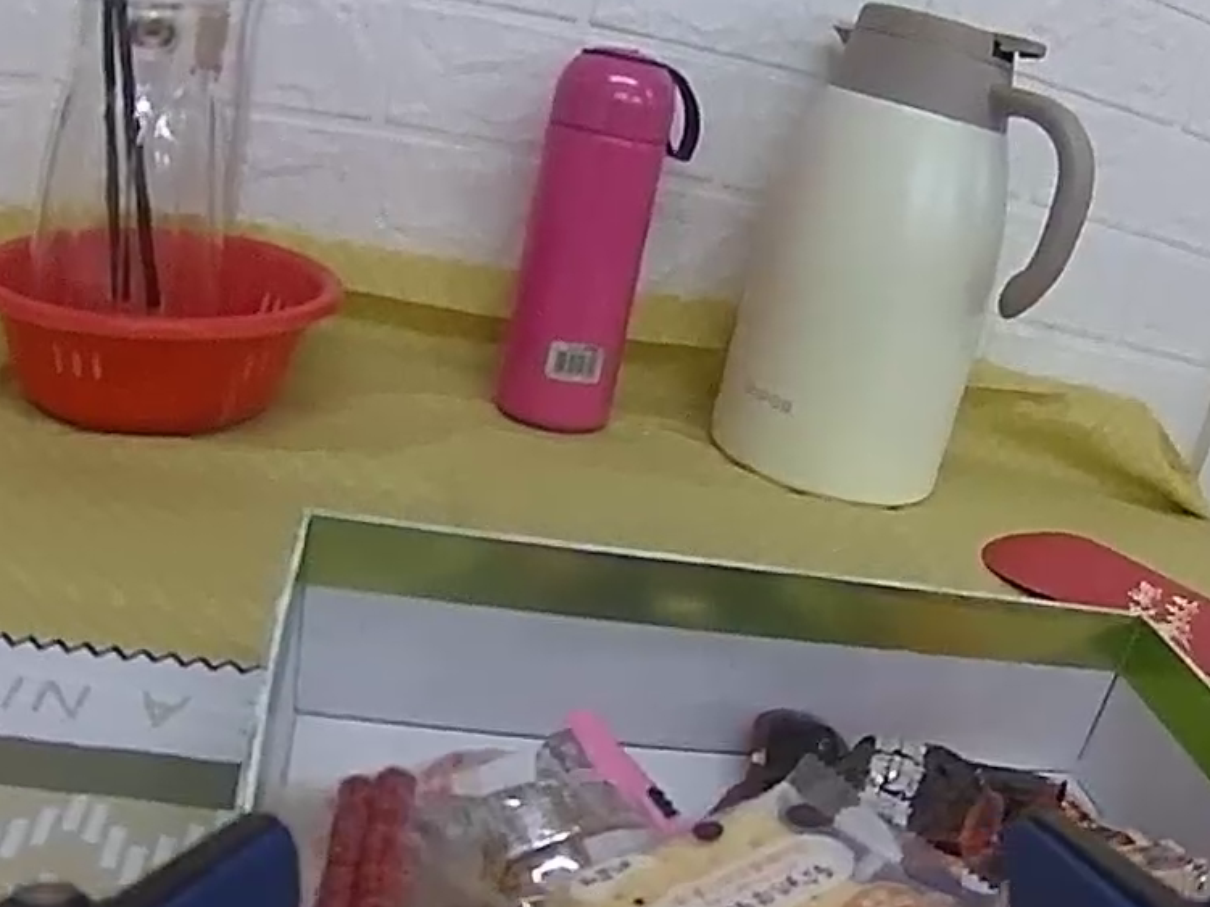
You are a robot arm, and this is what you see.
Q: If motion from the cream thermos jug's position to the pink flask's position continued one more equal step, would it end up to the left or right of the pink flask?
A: left
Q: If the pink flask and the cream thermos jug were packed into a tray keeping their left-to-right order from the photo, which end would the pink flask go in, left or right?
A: left
